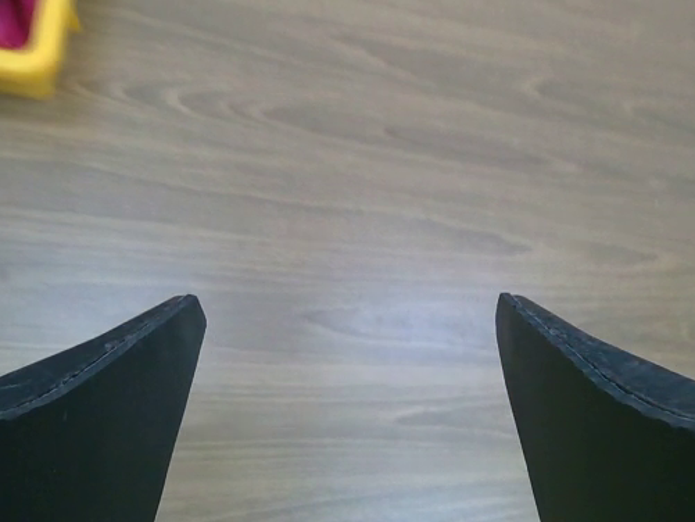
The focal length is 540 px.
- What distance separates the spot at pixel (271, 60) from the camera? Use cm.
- Depth: 40.3 centimetres.
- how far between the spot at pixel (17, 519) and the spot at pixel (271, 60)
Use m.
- roughly 0.375 metres
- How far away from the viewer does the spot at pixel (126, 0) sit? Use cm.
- It's roughly 38.0 centimetres from the lens.
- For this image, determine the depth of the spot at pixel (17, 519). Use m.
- Looks like 0.077 metres.
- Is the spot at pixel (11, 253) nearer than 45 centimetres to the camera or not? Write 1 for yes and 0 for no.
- 1
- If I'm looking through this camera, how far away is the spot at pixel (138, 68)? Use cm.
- That's 37.2 centimetres.
